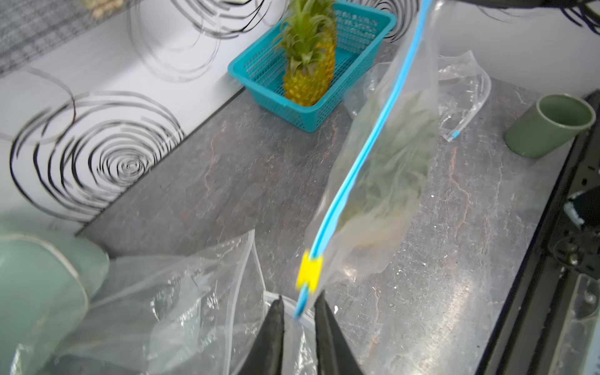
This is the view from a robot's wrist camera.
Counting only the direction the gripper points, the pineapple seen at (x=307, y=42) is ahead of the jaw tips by 38.1 centimeters.
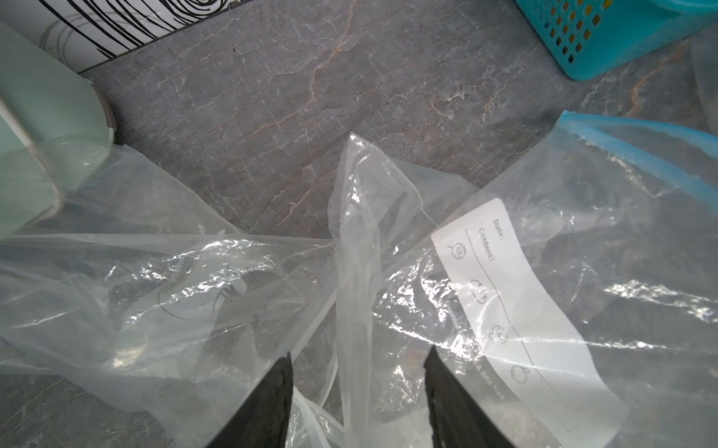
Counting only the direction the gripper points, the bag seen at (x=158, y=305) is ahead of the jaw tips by 8.0 centimeters.
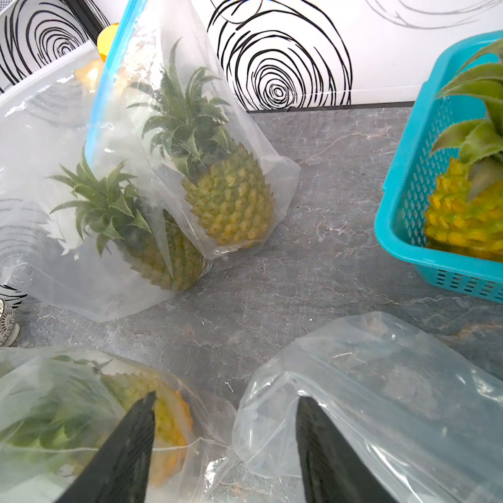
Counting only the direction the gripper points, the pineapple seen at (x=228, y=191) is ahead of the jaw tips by 27.1 centimeters.
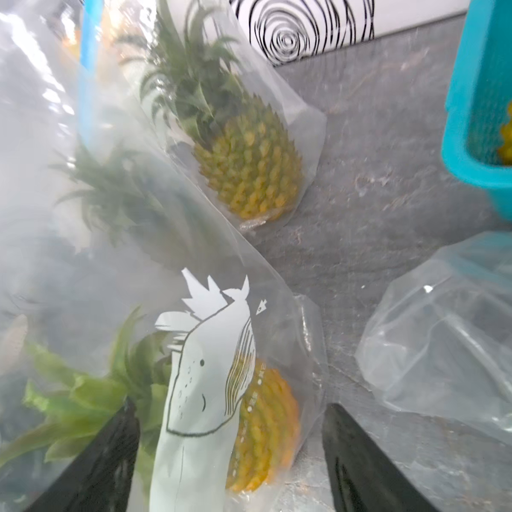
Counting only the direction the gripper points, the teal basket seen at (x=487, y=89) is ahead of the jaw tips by 17.9 centimeters.
